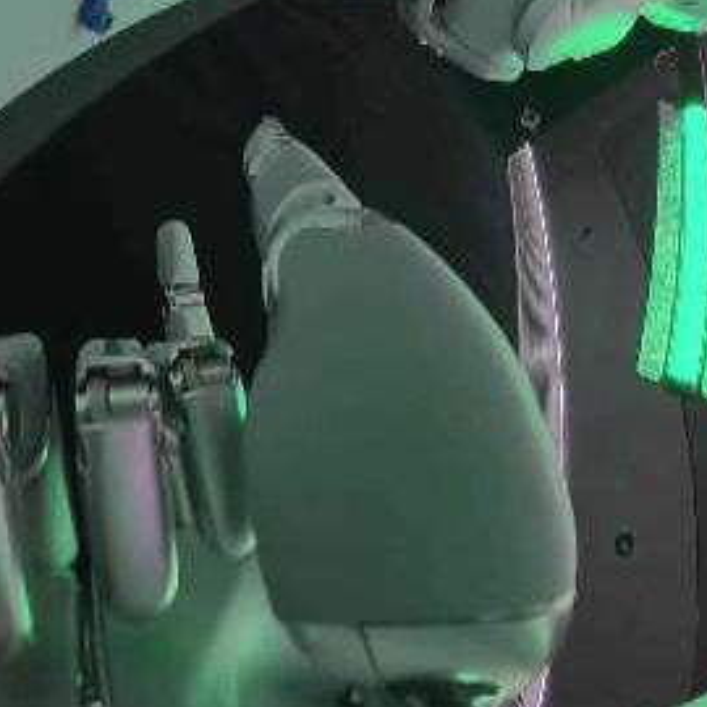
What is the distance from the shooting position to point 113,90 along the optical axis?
28.3cm

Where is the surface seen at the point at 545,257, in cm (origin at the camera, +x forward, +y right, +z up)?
(178.4, 106.2, 38.1)

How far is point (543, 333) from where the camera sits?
1.559 m

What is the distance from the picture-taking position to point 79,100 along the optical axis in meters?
0.237

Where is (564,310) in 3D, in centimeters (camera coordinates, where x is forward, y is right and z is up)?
(155.7, 101.1, 13.7)

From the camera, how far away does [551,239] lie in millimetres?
1827

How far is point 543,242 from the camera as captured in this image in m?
1.854

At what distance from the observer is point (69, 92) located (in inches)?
8.50

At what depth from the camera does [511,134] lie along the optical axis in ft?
8.028

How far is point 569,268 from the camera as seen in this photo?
1.650 m

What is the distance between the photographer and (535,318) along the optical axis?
1.630m
